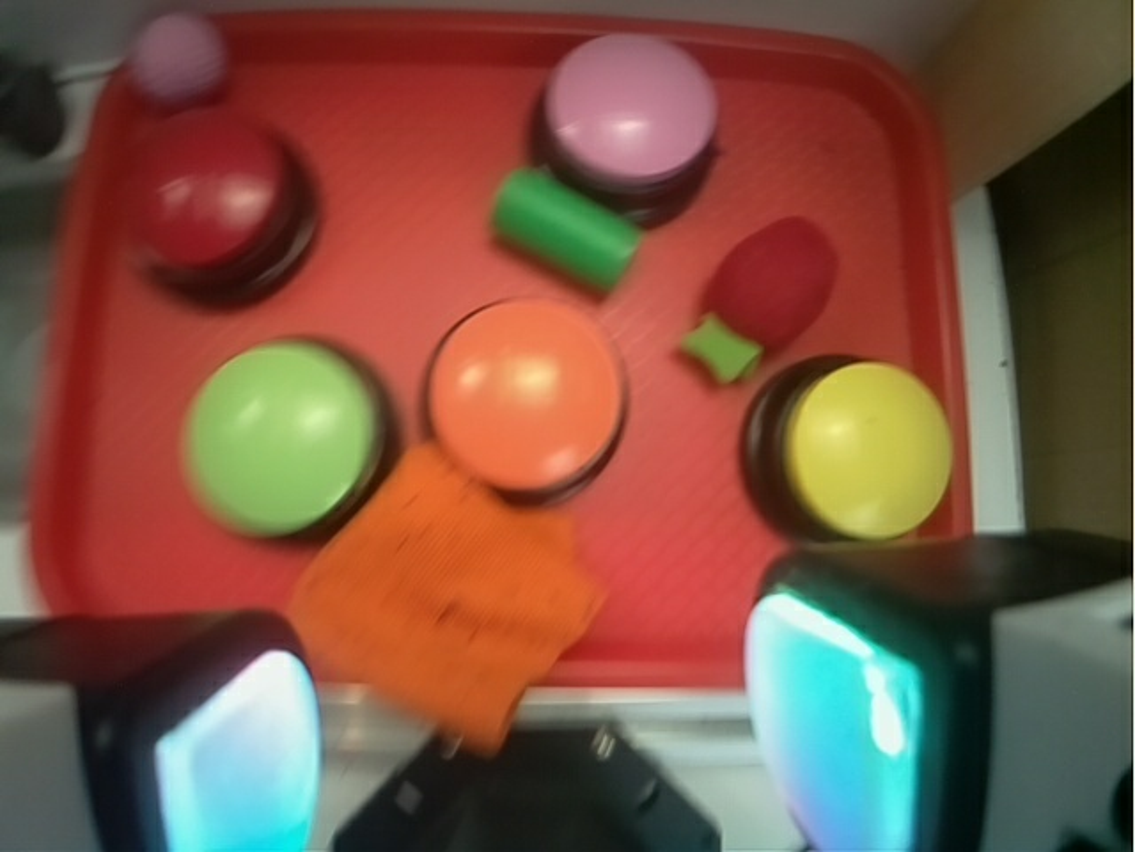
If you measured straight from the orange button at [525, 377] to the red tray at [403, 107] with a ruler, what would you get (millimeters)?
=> 152 millimeters
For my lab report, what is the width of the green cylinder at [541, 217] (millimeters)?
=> 31 millimeters
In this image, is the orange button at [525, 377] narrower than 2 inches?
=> nope
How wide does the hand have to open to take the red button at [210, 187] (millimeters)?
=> 65 millimeters
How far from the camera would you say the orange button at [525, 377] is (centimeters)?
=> 23.3 centimeters
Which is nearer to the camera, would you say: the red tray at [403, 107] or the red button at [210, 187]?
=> the red button
